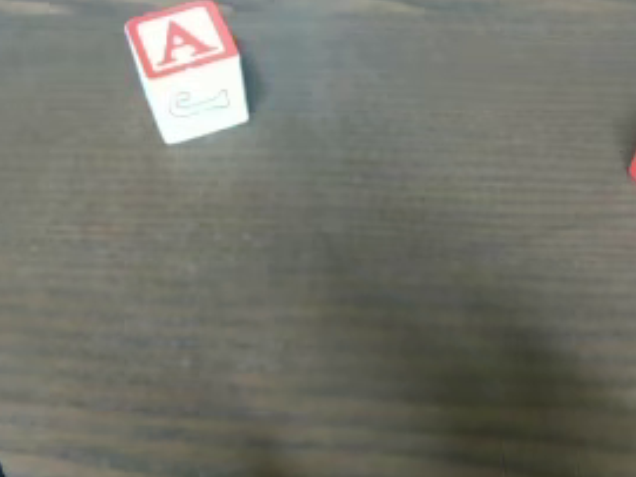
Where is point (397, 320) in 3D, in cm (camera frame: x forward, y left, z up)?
(21.8, -2.3, -2.3)

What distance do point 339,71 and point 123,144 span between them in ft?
0.261

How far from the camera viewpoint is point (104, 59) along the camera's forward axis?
0.280 meters

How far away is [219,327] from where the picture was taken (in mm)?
219

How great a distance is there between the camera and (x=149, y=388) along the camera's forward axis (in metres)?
0.209

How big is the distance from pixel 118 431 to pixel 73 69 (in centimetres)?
13.8

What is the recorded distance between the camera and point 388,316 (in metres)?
0.219

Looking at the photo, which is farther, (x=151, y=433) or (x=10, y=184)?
(x=10, y=184)

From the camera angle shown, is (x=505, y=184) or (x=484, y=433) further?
(x=505, y=184)

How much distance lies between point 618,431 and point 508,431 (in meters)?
0.029

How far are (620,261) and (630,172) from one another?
0.034m

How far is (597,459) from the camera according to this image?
0.638ft

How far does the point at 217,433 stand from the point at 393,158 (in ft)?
0.344

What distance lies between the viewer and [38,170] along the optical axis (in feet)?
0.827

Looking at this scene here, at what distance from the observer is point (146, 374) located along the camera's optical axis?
211mm

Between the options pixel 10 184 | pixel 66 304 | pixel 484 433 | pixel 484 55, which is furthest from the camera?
pixel 484 55

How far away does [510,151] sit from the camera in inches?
9.89

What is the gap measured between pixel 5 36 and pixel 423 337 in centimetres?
19.3

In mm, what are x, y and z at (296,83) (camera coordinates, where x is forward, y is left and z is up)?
(271, 7, 55)

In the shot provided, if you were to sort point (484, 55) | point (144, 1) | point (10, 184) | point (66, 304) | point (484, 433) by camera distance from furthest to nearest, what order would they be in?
point (144, 1)
point (484, 55)
point (10, 184)
point (66, 304)
point (484, 433)

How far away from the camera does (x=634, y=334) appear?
21.3 centimetres

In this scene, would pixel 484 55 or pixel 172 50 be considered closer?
pixel 172 50

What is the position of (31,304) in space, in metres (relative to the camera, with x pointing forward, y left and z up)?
(0.225, 0.083, -0.019)
